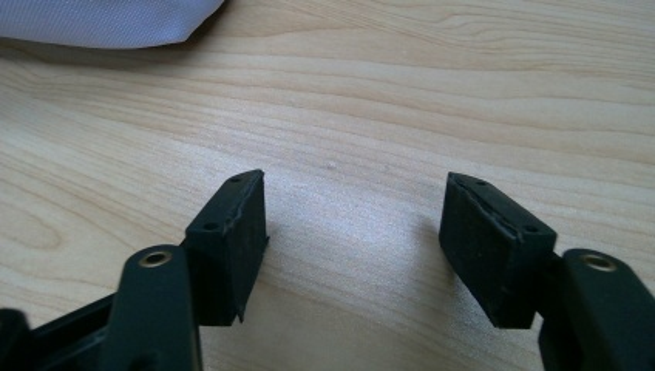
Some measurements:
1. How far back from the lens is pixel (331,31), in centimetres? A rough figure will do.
~16 centimetres
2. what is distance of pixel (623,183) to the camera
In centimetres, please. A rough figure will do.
~12 centimetres
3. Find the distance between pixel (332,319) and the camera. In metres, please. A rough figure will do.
~0.10 metres
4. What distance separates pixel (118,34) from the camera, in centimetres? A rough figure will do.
~13 centimetres
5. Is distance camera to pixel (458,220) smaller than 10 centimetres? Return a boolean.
True
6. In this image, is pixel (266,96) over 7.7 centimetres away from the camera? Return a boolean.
True
